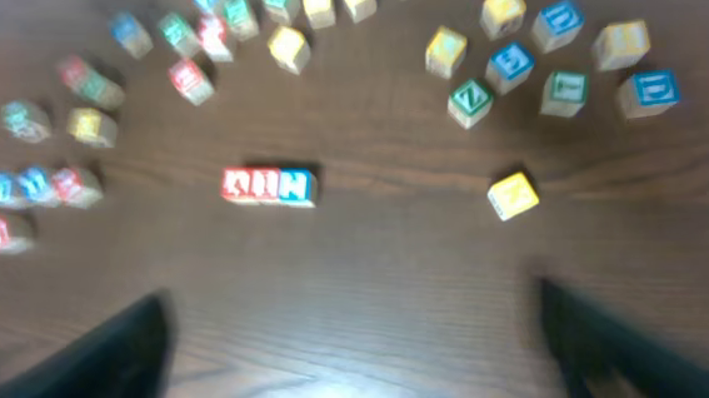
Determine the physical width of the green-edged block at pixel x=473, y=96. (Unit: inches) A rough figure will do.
1 in
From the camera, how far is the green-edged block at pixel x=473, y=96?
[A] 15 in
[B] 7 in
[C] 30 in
A
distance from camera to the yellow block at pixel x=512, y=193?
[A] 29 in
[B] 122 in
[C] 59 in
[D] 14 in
D
